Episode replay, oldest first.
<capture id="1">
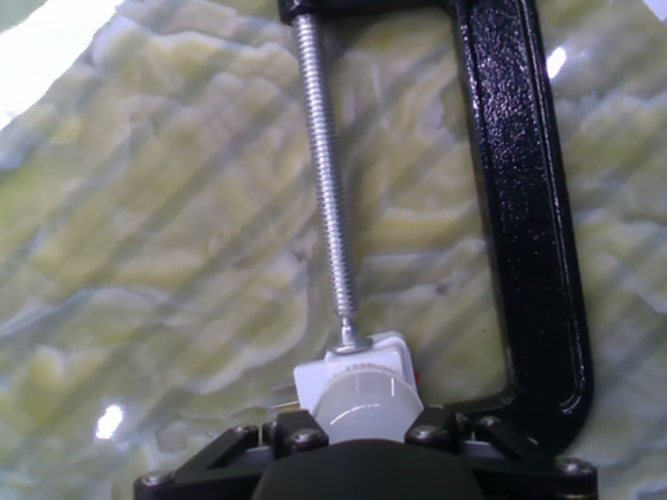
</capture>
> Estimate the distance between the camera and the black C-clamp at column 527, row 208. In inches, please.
12.6
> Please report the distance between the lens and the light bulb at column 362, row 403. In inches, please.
8.1
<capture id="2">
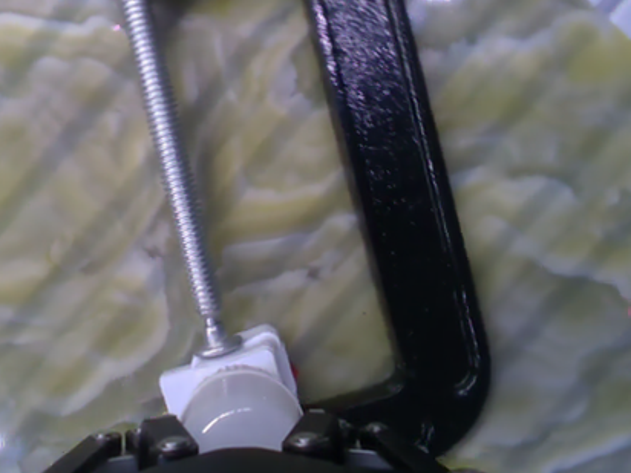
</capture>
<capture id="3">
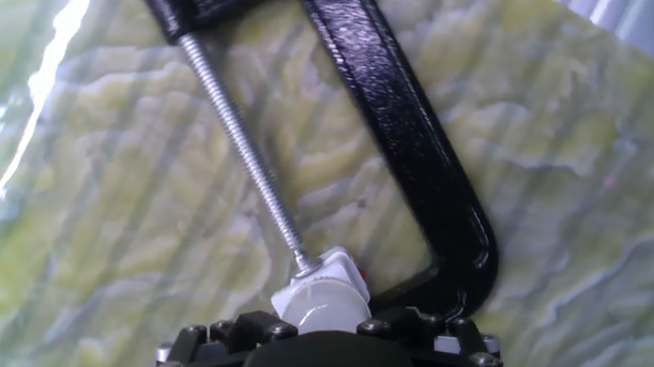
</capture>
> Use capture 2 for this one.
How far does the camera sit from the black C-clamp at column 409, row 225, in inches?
13.0
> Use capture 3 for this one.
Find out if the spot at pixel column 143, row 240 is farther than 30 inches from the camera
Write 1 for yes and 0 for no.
0
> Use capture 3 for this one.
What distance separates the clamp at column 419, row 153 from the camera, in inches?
12.6
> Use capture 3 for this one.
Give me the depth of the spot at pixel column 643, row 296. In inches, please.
13.4
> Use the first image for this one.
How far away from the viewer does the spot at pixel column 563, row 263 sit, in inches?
12.6
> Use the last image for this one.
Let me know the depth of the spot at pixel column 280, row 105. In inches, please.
13.1
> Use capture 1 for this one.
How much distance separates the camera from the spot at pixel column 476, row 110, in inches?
12.6
